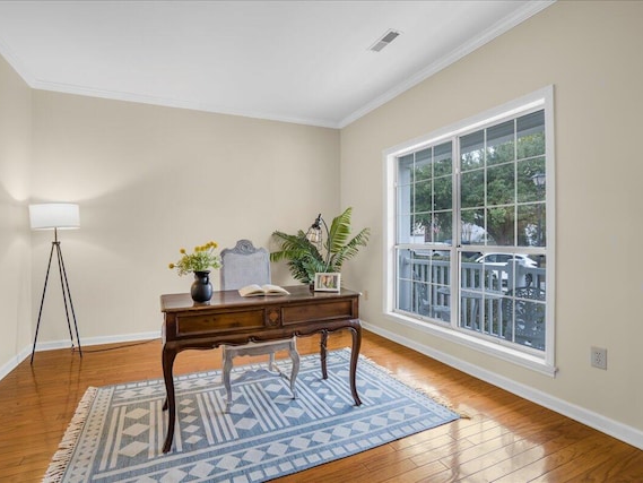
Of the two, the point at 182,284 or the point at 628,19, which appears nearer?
the point at 628,19

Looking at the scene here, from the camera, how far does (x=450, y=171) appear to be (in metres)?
3.44

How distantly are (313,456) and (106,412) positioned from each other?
1.47m

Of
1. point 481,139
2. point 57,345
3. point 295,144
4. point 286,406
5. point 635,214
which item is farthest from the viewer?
point 295,144

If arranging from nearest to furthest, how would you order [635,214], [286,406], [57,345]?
[635,214] → [286,406] → [57,345]

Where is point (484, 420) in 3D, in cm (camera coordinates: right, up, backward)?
(104, -114, -233)

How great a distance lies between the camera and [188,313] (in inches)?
79.0

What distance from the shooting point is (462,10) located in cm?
260

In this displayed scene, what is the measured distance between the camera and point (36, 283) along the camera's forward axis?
3.70 m

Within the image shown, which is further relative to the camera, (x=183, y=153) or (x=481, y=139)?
(x=183, y=153)

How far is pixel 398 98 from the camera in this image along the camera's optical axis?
13.0ft

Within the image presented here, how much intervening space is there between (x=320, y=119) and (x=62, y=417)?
13.9ft

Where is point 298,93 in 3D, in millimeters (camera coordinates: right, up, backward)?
(-256, 1670, -4062)

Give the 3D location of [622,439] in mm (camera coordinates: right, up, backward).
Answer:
(1713, -1127, -2087)

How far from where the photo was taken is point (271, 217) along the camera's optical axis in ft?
15.7

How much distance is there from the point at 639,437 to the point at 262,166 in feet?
13.9

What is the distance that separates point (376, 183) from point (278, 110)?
62.5 inches

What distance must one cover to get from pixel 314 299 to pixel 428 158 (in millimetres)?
2146

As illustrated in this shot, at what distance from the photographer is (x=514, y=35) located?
2.71 meters

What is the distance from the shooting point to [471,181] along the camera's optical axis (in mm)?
3203

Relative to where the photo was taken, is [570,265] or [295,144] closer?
[570,265]

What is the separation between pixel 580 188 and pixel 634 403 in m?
1.28

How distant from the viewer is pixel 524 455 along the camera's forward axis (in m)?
1.96
